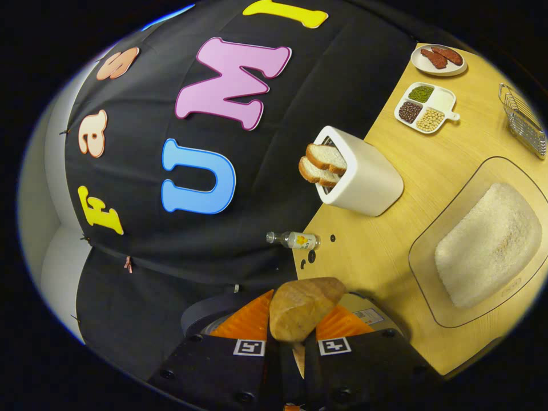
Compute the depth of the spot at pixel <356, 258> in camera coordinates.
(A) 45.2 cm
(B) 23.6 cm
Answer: (A)
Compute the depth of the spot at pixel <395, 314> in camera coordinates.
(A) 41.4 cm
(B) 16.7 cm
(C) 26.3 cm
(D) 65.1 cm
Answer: (C)
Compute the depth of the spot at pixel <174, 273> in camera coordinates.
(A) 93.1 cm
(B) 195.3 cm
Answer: (A)
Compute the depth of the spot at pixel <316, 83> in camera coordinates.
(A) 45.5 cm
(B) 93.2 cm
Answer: (A)
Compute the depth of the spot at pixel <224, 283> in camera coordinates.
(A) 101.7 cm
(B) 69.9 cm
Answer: (A)
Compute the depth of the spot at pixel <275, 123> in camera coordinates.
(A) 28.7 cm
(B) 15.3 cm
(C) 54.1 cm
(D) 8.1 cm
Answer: (C)
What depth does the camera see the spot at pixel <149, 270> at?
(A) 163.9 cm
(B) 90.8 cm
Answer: (B)
